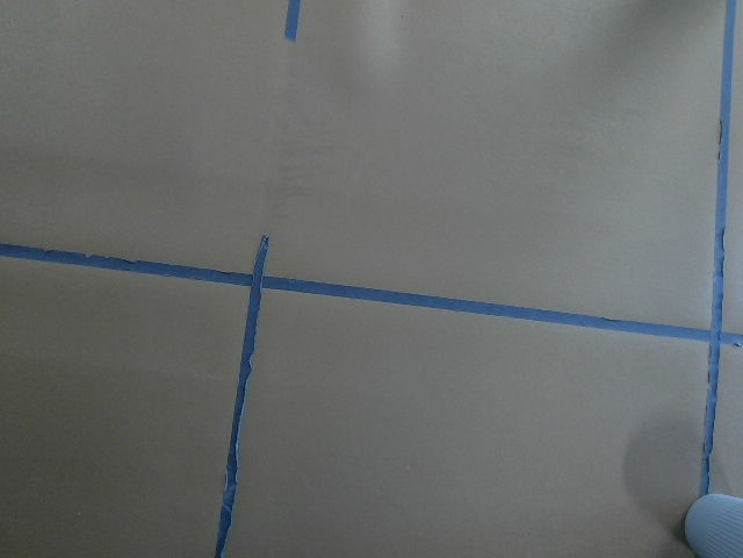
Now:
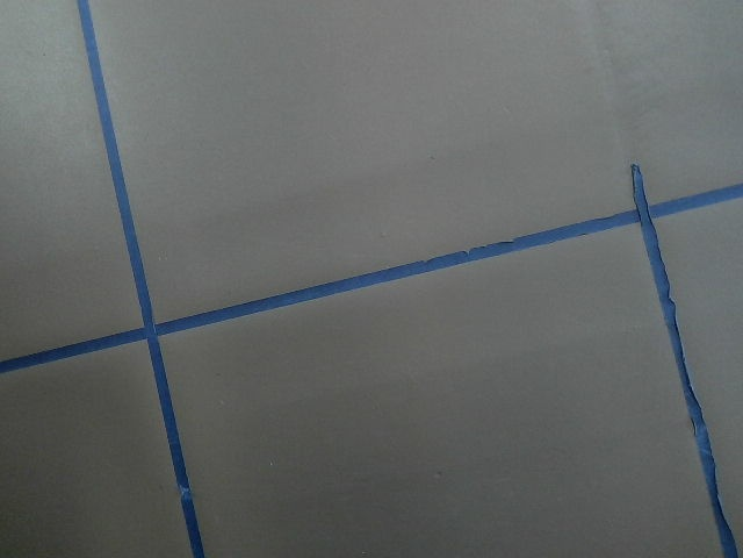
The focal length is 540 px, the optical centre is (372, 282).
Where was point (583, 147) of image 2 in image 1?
[229, 203]
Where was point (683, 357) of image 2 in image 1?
[240, 417]
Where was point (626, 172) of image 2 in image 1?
[256, 239]
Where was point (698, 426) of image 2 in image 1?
[229, 483]
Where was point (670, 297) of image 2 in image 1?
[250, 361]
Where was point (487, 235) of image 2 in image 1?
[112, 248]
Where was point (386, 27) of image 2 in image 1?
[100, 25]
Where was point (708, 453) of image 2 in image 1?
[228, 511]
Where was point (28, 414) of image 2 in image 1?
out of view
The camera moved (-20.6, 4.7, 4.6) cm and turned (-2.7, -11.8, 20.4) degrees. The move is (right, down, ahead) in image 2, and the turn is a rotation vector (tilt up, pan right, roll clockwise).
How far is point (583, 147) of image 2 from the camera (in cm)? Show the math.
Match in image 1: (229, 203)
Lens distortion: small
Without the rotation = (229, 203) rotated by (2.7, 11.8, -20.4) degrees = (319, 215)
Shift in x = 319 - 583 = -264 px
Pixels from centre = 319 - 372 = -53 px
Depth = (focal length · move right - pixels from centre · move ahead) / shift = (540 · (-20.6) - (-53) · 4.6) / (-264) = (-11124 - (-243.8)) / (-264) = -10880.2 / (-264) = 41.2 cm
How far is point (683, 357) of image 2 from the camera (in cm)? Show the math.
Match in image 1: (240, 417)
Lens distortion: small
Without the rotation = (240, 417) rotated by (2.7, 11.8, -20.4) degrees = (401, 405)
Shift in x = 401 - 683 = -282 px
Pixels from centre = 401 - 372 = 29 px
Depth = (focal length · move right - pixels from centre · move ahead) / shift = (540 · (-20.6) - 29 · 4.6) / (-282) = (-11124 - 133.4) / (-282) = -11257.4 / (-282) = 39.9 cm
